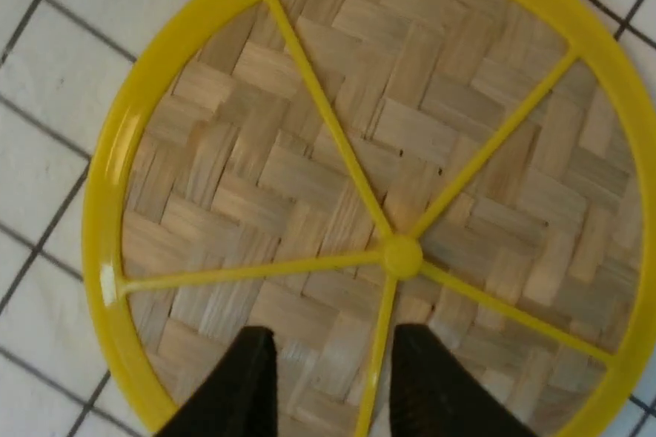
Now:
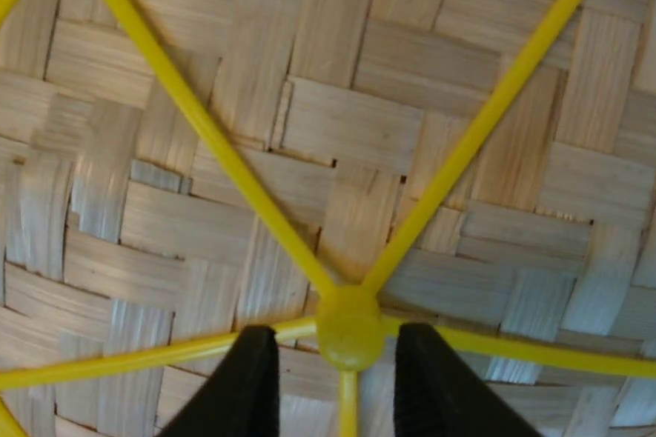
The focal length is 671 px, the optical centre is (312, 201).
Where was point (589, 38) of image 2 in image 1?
[555, 109]
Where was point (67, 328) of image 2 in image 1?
[199, 242]
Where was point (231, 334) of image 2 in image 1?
[315, 260]
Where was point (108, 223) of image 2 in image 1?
[253, 170]
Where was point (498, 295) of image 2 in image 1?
[489, 256]
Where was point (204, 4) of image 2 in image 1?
[341, 49]
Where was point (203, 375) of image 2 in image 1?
[290, 289]
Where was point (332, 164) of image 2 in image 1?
[400, 153]
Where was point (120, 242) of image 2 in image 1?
[257, 184]
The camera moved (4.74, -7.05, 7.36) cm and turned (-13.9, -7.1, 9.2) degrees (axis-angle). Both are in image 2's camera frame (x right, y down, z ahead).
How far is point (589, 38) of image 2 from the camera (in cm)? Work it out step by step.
Same point in image 1: (555, 109)
Lens distortion: small
With the camera's turn undone = (555, 109) rotated by (13.9, 7.1, -9.2) degrees = (642, -128)
Parallax in y = -128 - 38 = -166 px
Pixels from centre = -128 - 201 = -329 px
Depth = (focal length · move down - pixels from centre · move ahead) / parallax = (671 · (-7.05) - (-329) · 7.36) / (-166) = (-4730.55 - (-2421.44)) / (-166) = -2309.11 / (-166) = 13.9 cm
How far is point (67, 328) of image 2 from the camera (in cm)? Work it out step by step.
Same point in image 1: (199, 242)
Lens distortion: small
With the camera's turn undone = (199, 242) rotated by (13.9, 7.1, -9.2) degrees = (277, 90)
Parallax in y = 90 - 328 = -238 px
Pixels from centre = 90 - 201 = -111 px
Depth = (focal length · move down - pixels from centre · move ahead) / parallax = (671 · (-7.05) - (-111) · 7.36) / (-238) = (-4730.55 - (-816.96)) / (-238) = -3913.59 / (-238) = 16.4 cm
